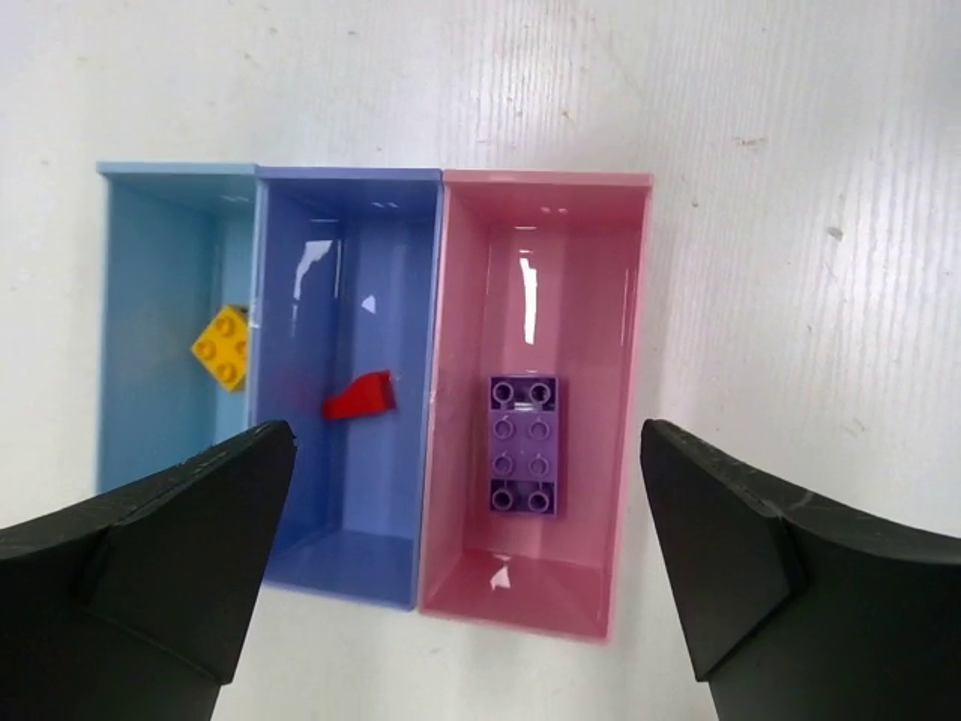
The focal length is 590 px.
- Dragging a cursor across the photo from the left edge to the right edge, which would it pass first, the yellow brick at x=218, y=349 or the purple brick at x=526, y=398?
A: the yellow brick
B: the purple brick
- A
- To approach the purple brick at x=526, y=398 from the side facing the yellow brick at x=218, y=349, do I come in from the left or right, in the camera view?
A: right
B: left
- B
